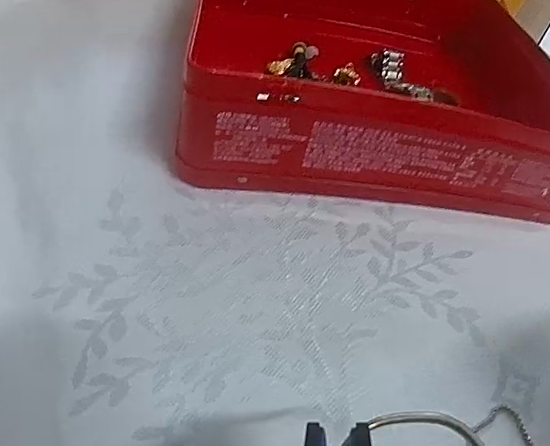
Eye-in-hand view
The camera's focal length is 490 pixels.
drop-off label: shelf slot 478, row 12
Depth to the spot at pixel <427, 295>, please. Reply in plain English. The range from the camera to the spot at pixel <427, 295> is 8.8 inches.
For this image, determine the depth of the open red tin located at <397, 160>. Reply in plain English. The camera depth at the open red tin located at <397, 160> is 9.4 inches.
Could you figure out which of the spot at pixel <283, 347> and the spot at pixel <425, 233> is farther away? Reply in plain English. As for the spot at pixel <283, 347> and the spot at pixel <425, 233>, the farther away is the spot at pixel <425, 233>.
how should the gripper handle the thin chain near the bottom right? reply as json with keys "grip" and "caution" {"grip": "pinch it gently and lift slowly", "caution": "avoid snagging it on the cloth or yanking it"}
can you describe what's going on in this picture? an open red container with pale printed text on its side sits on a white cloth with a leafy pattern. a few small shiny gold and silver pieces are inside it. at the bottom edge there are two dark gripper tips, with a curved silvery piece and a thin chain beside them.
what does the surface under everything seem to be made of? woven fabric
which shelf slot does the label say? the label says shelf slot 478.
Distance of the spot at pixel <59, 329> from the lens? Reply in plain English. The z-distance from the camera to the spot at pixel <59, 329> is 7.2 inches.
